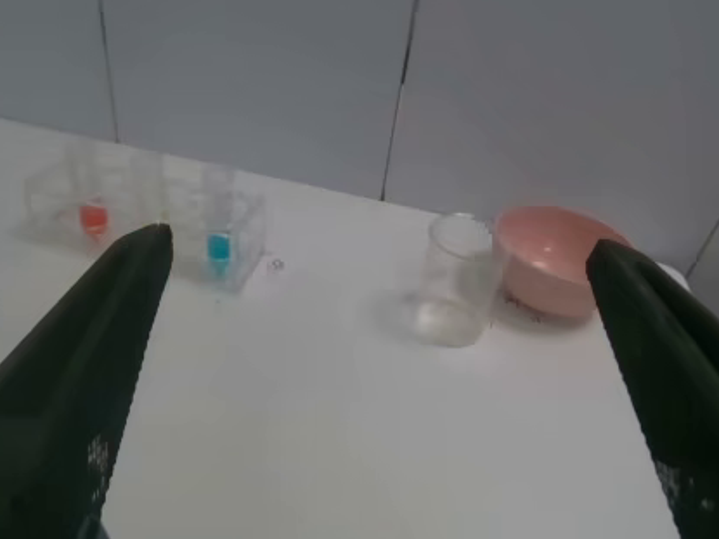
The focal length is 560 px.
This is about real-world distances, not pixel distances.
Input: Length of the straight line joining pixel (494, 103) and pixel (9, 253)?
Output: Around 57.1 cm
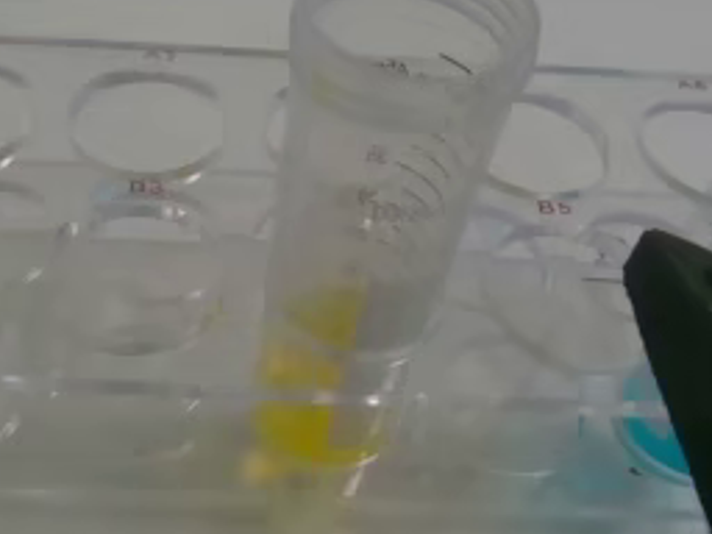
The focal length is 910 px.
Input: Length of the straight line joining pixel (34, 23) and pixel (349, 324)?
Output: Around 20.7 cm
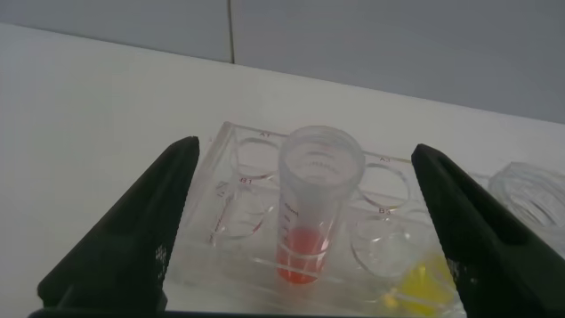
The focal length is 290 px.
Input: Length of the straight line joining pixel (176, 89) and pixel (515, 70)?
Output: Around 36.0 cm
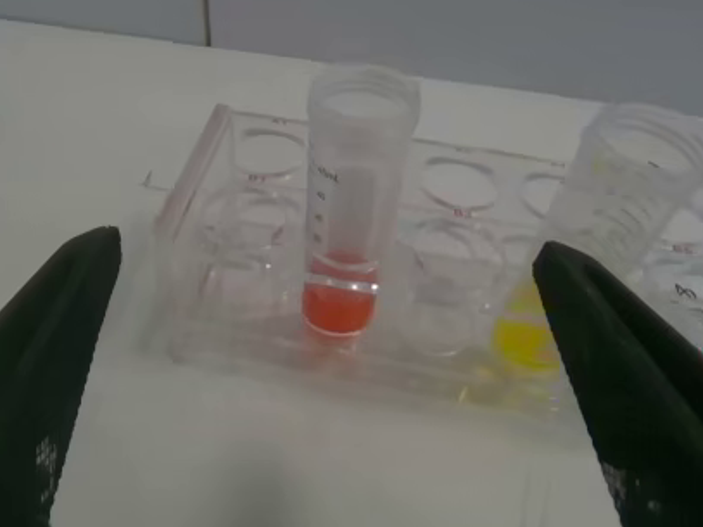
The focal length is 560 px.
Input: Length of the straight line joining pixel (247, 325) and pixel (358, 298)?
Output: Around 5.9 cm
